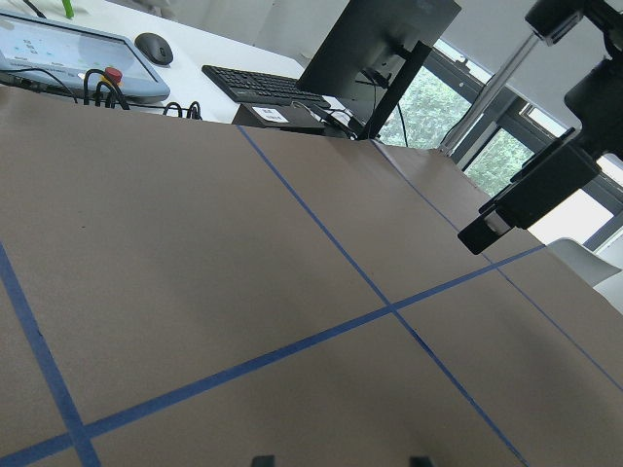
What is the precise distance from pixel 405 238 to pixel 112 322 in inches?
20.61

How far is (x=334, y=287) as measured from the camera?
0.558m

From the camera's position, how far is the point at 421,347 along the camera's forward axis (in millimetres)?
562

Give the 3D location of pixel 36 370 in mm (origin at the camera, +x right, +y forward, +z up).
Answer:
(-186, 305, -91)

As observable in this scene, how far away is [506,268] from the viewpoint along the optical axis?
0.920 meters

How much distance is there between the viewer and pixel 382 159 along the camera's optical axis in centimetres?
102.4

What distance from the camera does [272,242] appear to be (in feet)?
1.833

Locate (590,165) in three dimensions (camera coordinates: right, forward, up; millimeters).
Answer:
(191, 309, 48)

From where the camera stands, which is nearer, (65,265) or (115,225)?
(65,265)

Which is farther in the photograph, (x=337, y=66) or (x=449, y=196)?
(x=449, y=196)

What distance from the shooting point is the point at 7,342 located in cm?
30.8

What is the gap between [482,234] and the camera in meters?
0.347

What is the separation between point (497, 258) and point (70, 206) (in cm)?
80.4

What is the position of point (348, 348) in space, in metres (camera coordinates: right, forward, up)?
(0.041, 0.488, -0.123)

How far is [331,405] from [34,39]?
786 millimetres

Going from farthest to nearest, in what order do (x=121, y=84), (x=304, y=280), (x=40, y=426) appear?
1. (x=121, y=84)
2. (x=304, y=280)
3. (x=40, y=426)

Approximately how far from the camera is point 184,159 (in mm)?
595

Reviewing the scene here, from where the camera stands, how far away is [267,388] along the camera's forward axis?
39.3 cm

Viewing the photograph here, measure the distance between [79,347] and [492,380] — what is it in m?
0.492

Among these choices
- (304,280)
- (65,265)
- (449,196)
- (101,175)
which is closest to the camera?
(65,265)

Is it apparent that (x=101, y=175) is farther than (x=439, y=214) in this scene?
No

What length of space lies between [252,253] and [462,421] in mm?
300

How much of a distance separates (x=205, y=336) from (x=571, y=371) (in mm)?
626
